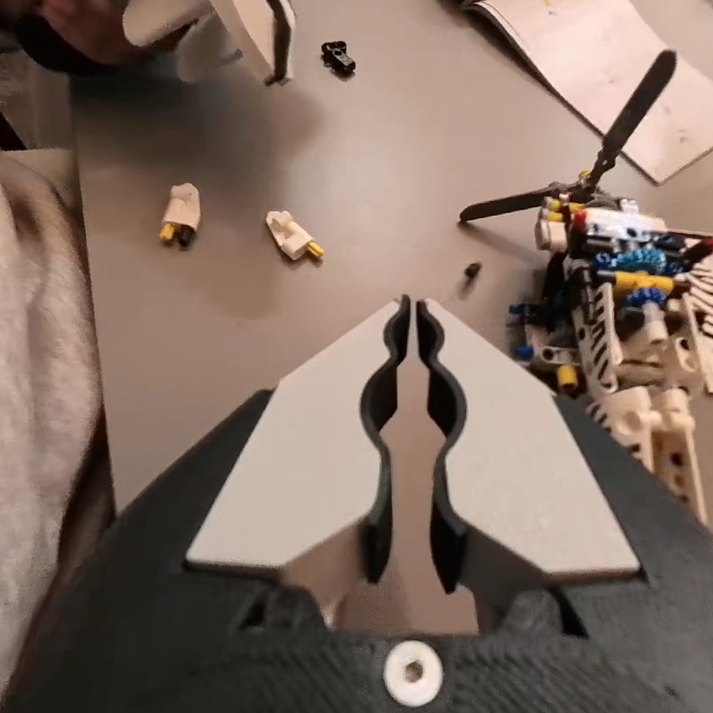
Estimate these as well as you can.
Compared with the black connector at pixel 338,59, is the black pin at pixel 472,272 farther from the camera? No
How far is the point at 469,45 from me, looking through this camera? Looks like 32.0 cm.
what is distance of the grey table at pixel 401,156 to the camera I'd estimate 27.4 cm.
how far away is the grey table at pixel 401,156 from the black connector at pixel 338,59 That's roughly 7.9 cm.
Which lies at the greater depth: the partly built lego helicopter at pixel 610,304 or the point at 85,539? It's the point at 85,539.
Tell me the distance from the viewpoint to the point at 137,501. Roughly 7.8 cm from the viewpoint.
